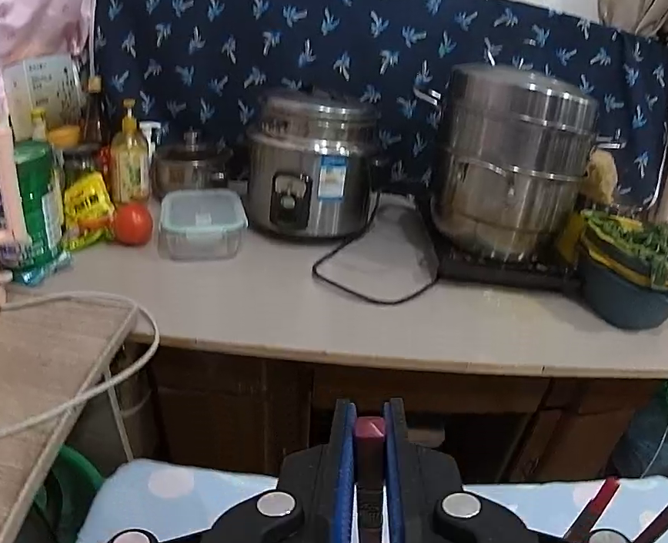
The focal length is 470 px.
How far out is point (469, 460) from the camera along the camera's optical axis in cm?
107.6

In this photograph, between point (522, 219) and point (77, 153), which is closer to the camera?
point (522, 219)

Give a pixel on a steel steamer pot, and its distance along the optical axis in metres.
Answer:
(518, 159), 0.708 metres

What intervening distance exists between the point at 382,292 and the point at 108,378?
438 mm

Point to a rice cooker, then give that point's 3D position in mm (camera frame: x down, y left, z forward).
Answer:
(310,174), at (-168, 42, 811)

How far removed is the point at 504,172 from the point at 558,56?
0.49 metres

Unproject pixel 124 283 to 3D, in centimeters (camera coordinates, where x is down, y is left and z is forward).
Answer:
(1.7, 33.3, 69.9)

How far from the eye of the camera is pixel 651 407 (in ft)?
2.87

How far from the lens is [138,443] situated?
79.2 cm

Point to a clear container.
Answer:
[202, 224]

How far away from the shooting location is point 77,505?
575 mm

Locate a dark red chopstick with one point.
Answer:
[371,482]

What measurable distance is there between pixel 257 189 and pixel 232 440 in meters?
0.47

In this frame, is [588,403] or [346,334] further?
[588,403]

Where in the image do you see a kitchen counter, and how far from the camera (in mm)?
[445, 320], 696 mm

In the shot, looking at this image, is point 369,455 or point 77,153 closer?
point 369,455

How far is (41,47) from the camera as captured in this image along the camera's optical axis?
81.8 centimetres

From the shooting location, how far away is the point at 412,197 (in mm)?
1192

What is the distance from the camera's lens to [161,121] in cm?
110.2

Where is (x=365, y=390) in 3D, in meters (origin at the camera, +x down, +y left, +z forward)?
(0.195, -0.050, 0.756)

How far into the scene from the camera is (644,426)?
2.939 ft

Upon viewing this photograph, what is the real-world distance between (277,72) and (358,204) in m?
0.40
